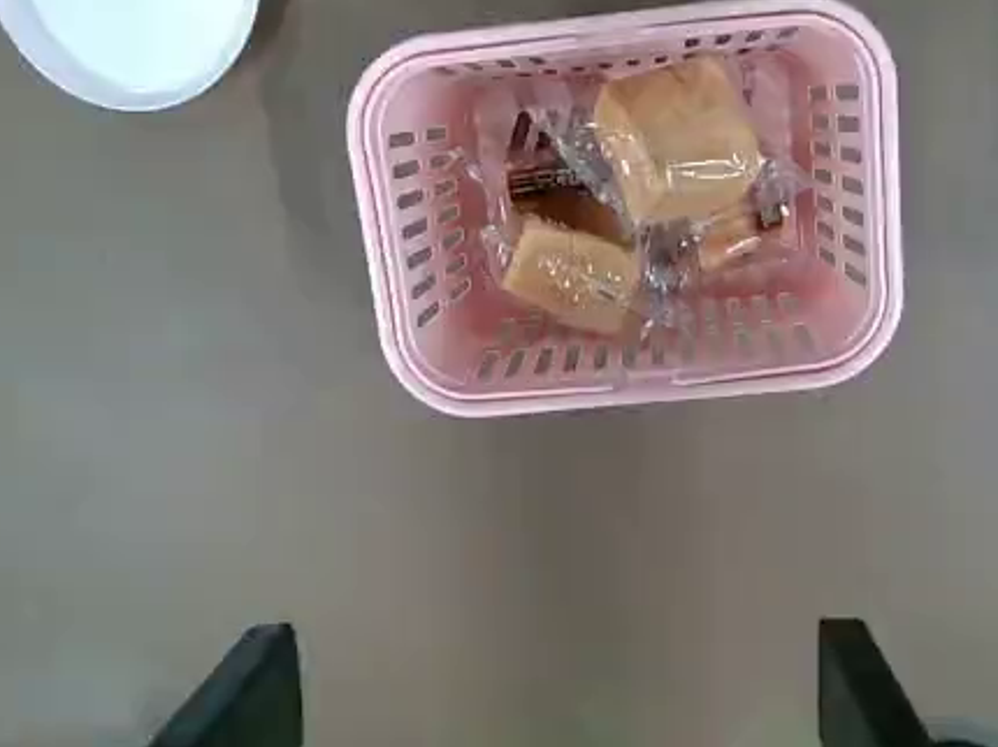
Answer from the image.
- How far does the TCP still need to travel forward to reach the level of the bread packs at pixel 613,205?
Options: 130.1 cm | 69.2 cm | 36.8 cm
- 36.8 cm
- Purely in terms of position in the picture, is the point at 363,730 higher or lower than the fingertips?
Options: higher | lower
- lower
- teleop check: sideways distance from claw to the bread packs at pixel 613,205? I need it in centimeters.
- Right 0.6 cm
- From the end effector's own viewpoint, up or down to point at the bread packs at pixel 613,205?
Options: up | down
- up
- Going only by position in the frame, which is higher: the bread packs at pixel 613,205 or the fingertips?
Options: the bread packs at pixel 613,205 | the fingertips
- the bread packs at pixel 613,205
